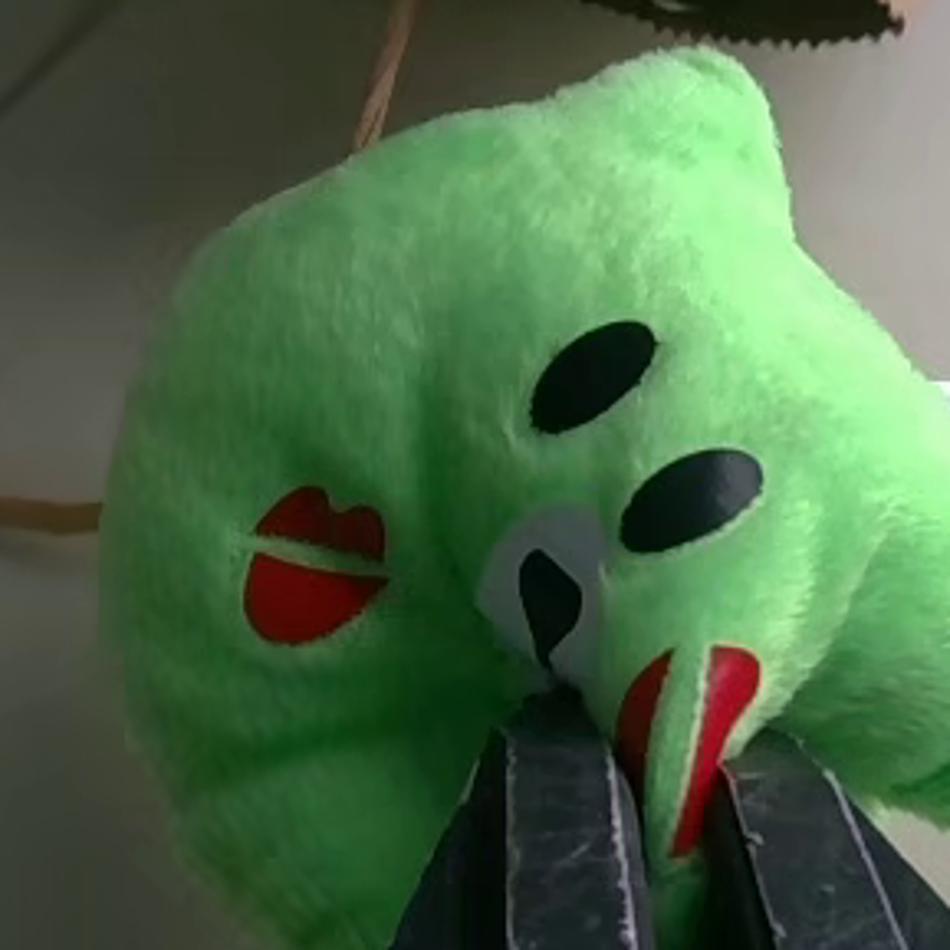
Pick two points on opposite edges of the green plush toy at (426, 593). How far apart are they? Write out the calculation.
Physical size ~ 7.0 cm
Edges: (129, 706), (947, 397)
Size in pixels = sqrt((947 - 129)**2 + (706 - 397)**2) = 874 px
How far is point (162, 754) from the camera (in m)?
0.11
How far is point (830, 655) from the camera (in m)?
0.09
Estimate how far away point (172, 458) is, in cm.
10.6
